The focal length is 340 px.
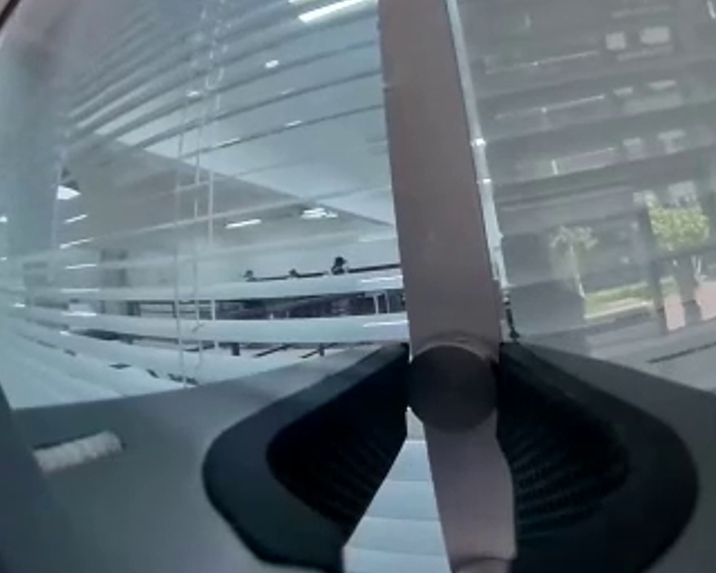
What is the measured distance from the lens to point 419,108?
10.5 cm

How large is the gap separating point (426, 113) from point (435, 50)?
0.082 ft

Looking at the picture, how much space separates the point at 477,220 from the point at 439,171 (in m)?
0.02

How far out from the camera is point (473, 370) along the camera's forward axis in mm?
105

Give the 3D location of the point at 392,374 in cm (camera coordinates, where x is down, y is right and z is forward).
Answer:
(2.5, 0.9, 10.0)

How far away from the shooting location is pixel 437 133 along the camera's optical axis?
104 mm

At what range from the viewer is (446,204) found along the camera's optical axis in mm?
107

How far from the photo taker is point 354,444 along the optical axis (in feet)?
0.30

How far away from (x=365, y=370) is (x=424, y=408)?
3.5cm

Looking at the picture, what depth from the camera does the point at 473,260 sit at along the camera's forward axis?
106 mm

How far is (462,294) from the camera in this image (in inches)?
4.28

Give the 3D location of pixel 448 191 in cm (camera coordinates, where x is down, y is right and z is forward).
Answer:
(-3.1, 2.9, 10.6)

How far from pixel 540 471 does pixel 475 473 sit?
0.143 feet

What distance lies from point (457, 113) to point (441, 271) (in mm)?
55

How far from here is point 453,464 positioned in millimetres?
118

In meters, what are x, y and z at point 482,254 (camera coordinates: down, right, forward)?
(-0.009, 0.039, 0.104)

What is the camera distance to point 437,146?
0.344 feet
